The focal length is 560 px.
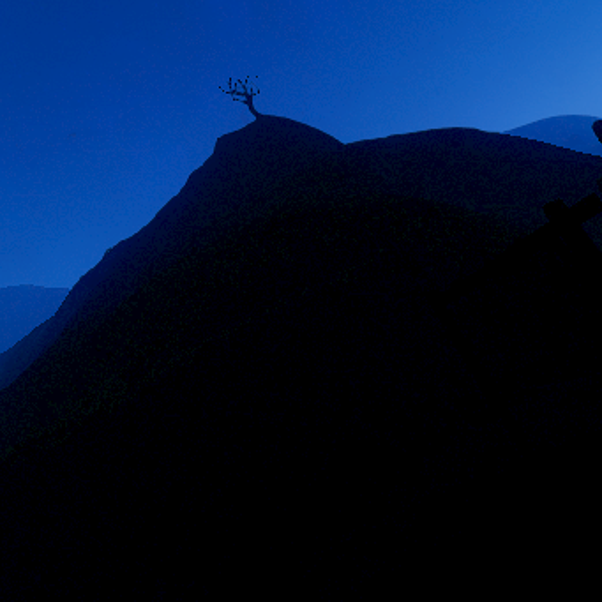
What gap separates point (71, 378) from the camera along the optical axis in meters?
18.7

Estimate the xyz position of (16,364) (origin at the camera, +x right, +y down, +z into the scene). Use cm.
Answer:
(-2660, 558, 5326)

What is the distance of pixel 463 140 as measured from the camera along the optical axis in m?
31.7

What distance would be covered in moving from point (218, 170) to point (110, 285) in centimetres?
1094

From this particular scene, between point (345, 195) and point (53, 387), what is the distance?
11646 mm

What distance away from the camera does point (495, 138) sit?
105ft

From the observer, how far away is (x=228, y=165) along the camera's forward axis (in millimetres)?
39385

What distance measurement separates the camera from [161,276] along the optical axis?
749 inches

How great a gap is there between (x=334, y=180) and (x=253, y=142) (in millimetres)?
16651

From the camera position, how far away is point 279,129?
3758 cm

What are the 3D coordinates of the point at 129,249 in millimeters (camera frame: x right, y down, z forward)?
(-12787, -3926, 41181)

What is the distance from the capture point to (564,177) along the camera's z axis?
95.5 feet

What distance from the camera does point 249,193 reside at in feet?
111

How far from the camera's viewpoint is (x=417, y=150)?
31.3 metres

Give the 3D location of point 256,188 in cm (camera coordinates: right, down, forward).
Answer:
(-280, -700, 3375)

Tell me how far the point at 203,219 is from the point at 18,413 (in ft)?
52.2

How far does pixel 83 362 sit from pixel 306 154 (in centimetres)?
2088

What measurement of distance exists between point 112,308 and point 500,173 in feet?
70.7
